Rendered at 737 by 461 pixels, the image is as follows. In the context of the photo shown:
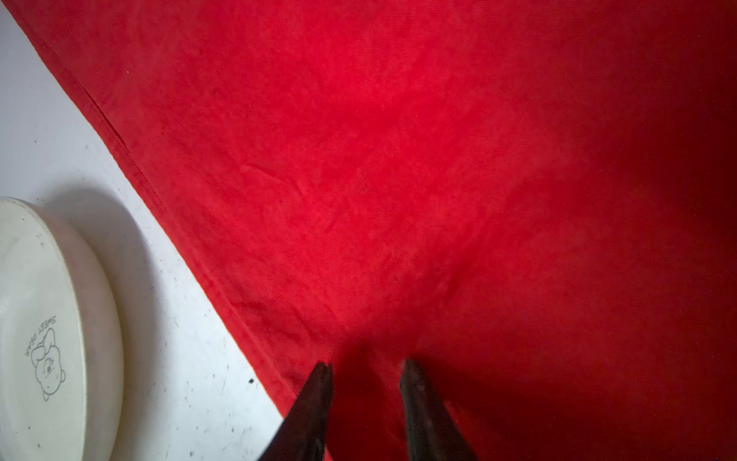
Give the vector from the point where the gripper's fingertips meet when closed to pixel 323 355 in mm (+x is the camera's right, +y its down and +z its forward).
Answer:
(-16, -4, 5)

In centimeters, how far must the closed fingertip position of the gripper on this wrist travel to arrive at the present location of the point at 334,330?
1.8

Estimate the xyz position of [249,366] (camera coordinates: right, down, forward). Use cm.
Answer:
(-5.6, 6.3, 12.4)

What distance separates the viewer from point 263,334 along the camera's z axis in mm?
108

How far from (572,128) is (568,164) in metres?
0.010

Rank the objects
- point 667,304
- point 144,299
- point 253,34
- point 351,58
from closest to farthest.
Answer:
point 667,304, point 351,58, point 253,34, point 144,299

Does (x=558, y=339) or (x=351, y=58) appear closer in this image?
(x=558, y=339)

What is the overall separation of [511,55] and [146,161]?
183 millimetres

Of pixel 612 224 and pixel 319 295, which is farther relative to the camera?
pixel 319 295

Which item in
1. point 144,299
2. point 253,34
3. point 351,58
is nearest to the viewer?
point 351,58

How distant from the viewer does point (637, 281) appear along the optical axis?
69mm

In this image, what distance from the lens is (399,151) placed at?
94mm

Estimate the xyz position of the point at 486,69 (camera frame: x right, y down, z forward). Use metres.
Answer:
(0.038, -0.047, 0.083)

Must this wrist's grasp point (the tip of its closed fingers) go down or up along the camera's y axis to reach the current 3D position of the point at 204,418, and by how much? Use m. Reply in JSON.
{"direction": "down", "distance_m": 0.041}

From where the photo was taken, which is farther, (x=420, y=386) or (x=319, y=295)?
(x=319, y=295)

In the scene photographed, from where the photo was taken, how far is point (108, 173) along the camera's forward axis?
0.168m

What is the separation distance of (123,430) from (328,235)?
0.567 ft

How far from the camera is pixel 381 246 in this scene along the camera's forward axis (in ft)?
0.310

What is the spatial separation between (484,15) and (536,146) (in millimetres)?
44

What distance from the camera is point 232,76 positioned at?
0.127 meters

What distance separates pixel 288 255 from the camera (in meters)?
0.108

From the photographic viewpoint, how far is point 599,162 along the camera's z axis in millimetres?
73

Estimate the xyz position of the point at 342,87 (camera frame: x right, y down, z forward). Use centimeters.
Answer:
(-1.0, -5.2, 10.3)

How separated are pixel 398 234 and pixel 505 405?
58 mm

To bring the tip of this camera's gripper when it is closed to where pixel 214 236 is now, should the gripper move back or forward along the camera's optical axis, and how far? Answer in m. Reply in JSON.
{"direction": "forward", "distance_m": 0.029}

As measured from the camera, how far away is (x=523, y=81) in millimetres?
79
